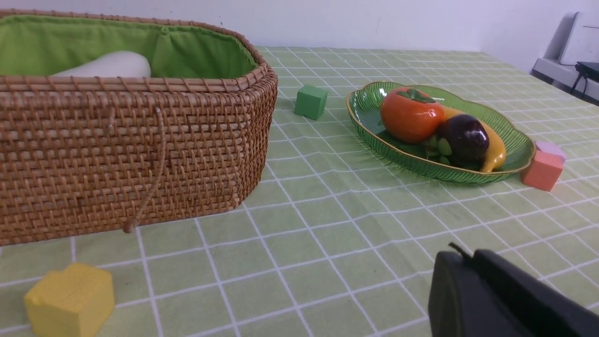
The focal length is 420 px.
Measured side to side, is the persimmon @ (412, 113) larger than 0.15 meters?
No
